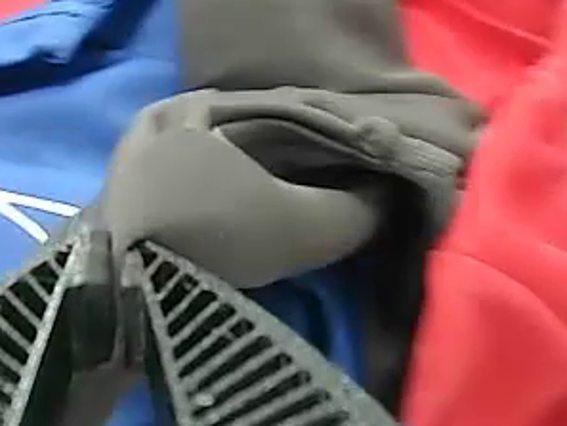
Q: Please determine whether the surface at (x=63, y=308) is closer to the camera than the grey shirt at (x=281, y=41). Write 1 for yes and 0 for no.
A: 1
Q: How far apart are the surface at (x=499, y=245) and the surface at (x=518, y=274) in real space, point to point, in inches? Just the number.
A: 0.3
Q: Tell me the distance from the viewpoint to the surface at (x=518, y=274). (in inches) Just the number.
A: 8.9
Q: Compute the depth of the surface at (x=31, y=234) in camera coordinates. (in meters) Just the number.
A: 0.223
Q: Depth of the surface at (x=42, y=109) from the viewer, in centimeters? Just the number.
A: 23.8
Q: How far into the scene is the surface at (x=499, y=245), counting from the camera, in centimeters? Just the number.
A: 22.3
